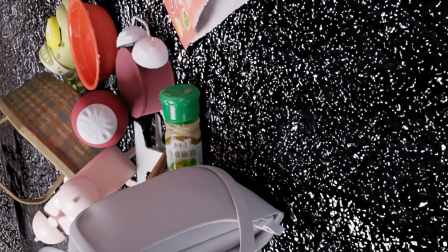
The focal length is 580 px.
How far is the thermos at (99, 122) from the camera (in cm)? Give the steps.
Edge pixels: (99, 90), (99, 148)
Actual span across the view ~ 7.3 cm
Span in pixels = 148 - 90 = 58 px
Depth = focal length * actual span / span in pixels = 580 * 7.3 / 58 = 73.0 cm
